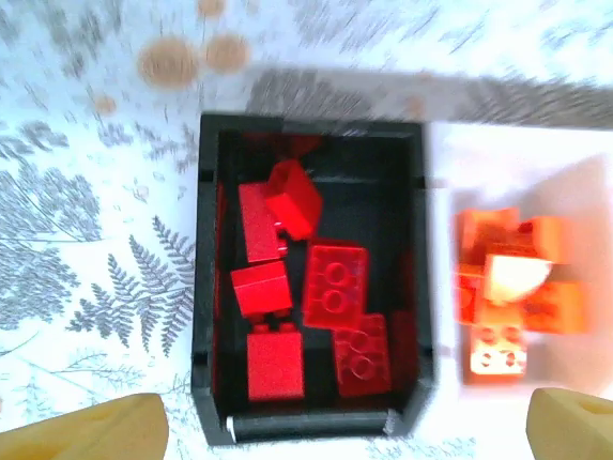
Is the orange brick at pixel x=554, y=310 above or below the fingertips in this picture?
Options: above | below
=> above
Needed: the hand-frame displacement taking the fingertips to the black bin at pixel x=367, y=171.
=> right by 1.7 cm, up by 0.2 cm, forward by 20.6 cm
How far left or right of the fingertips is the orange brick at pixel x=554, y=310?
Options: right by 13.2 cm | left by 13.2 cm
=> right by 13.2 cm
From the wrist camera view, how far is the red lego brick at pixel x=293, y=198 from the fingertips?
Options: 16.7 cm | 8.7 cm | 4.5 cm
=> 16.7 cm
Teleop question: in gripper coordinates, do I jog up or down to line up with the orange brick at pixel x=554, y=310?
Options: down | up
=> down
